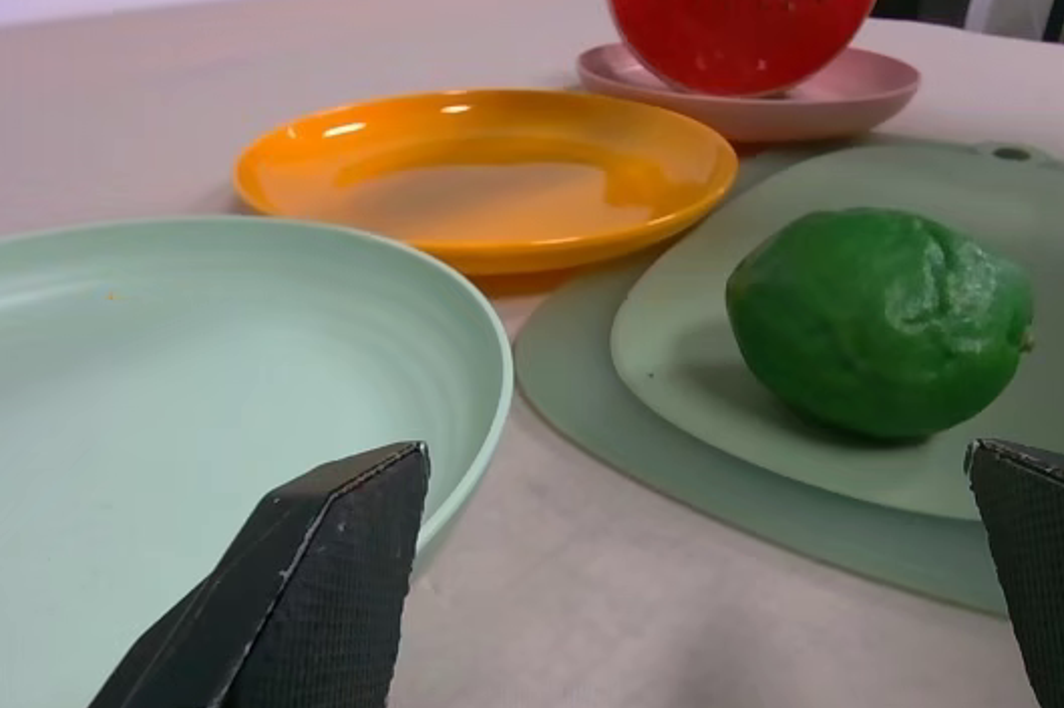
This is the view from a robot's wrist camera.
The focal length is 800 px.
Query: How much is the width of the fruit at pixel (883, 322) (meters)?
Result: Best guess: 0.063 m.
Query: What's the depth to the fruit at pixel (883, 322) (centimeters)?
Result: 16.3 cm from the camera.
